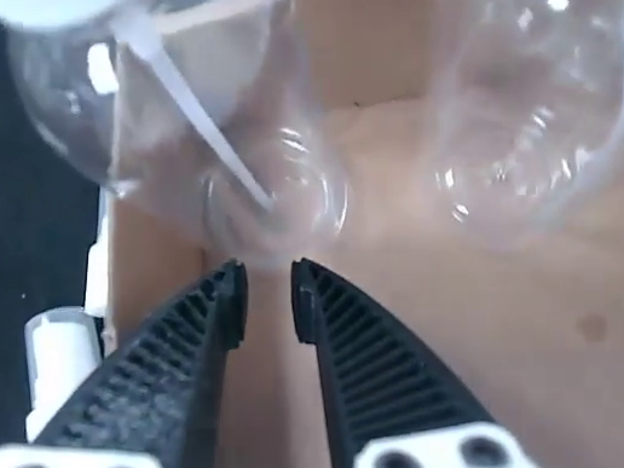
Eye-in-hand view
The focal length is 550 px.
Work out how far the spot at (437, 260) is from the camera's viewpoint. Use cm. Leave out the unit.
14.4
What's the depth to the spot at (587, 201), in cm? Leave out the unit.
13.9
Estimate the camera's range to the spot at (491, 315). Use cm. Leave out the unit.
13.9
